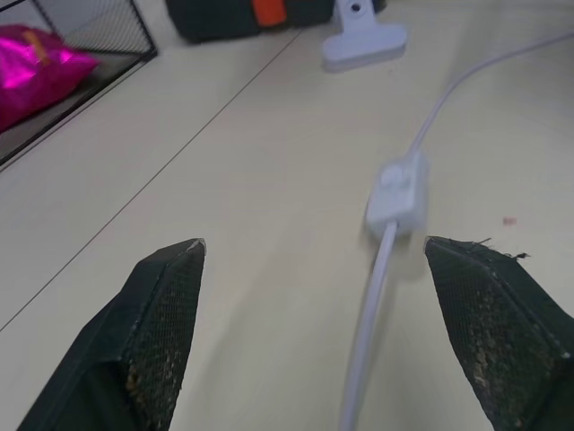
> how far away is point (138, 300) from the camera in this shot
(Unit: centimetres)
roughly 6.6 cm
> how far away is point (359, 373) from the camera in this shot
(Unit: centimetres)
roughly 13.7 cm
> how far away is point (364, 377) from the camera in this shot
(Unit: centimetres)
roughly 13.5 cm
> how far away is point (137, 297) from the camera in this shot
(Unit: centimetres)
roughly 6.6 cm
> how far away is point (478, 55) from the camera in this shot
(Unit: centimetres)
roughly 27.8 cm
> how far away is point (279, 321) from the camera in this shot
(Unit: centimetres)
roughly 16.6 cm
